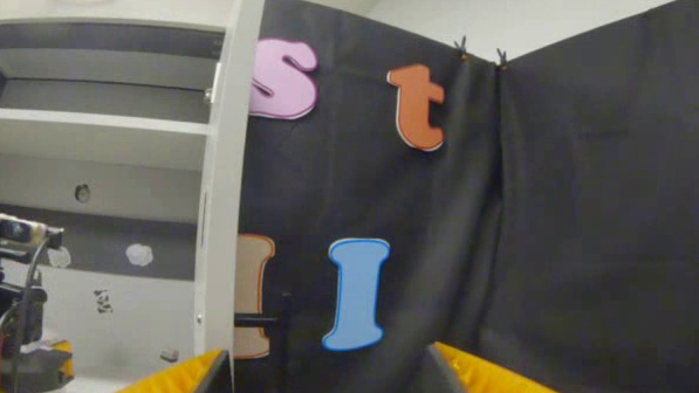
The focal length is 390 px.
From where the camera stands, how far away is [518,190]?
84.7 cm

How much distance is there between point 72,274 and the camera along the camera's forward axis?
547 millimetres

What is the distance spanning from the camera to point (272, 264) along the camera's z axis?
72.6 centimetres

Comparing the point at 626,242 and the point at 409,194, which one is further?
the point at 409,194

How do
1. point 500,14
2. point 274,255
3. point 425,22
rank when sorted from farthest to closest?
point 425,22, point 500,14, point 274,255

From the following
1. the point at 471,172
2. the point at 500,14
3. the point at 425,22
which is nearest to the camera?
the point at 471,172

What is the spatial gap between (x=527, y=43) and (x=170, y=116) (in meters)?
0.978

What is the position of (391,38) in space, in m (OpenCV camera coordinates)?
(0.118, -0.476, 0.910)

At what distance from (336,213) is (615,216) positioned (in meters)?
0.592

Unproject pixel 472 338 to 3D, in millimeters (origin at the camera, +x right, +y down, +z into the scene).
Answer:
(305, 390, 820)

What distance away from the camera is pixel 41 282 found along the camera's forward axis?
51.3 cm

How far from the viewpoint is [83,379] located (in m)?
0.477

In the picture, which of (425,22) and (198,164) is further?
(425,22)

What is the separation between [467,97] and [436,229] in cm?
40.7

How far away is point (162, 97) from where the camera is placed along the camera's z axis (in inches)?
24.09

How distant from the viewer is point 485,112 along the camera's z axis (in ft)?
3.064

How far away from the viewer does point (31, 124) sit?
343 millimetres

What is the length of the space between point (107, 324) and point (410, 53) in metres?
1.010

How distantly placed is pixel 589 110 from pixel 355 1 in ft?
4.555

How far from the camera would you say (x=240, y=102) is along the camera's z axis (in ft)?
0.615

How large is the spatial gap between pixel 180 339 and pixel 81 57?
2.017ft

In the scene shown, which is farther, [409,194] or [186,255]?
[409,194]

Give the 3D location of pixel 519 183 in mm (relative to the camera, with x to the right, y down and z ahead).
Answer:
(415, -37, 849)
